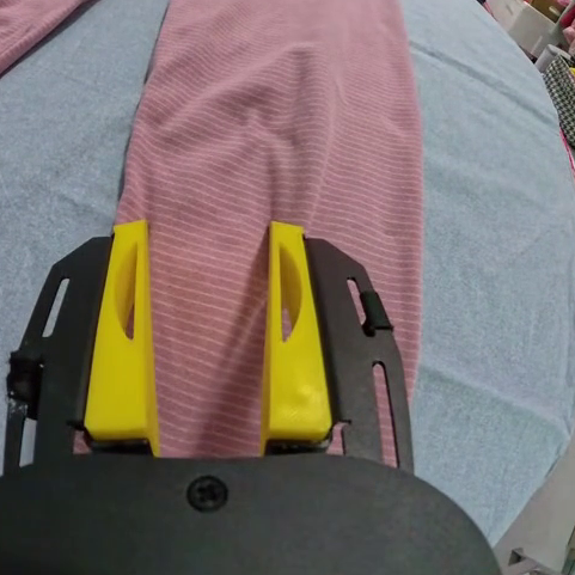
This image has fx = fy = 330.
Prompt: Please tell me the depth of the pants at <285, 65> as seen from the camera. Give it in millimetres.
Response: 219mm

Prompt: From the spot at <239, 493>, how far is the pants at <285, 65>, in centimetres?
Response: 26.3cm

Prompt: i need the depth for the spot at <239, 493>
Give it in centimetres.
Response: 5.0cm

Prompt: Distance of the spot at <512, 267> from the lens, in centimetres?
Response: 23.6cm

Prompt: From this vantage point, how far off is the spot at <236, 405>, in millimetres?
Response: 162mm

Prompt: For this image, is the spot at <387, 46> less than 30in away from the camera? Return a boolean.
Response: True

